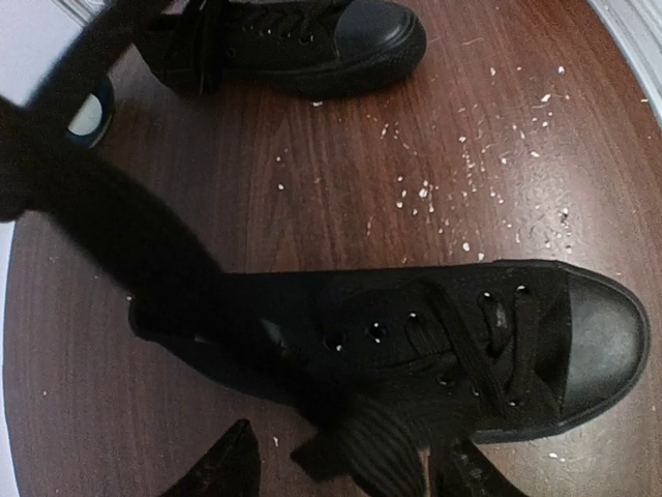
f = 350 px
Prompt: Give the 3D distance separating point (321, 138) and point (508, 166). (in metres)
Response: ~0.122 m

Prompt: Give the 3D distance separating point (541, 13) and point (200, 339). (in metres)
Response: ~0.335 m

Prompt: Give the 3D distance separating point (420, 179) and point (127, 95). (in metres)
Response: ~0.328 m

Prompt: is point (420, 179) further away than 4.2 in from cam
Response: yes

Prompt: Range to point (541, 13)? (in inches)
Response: I'd estimate 7.9 in.

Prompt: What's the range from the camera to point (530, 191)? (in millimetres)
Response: Somewhere near 181 mm.

